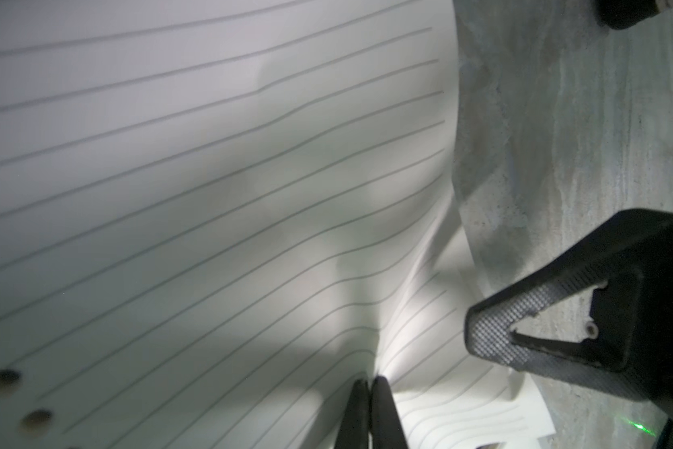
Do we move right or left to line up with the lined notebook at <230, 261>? Left.
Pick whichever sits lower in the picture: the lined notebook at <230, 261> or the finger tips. The finger tips.
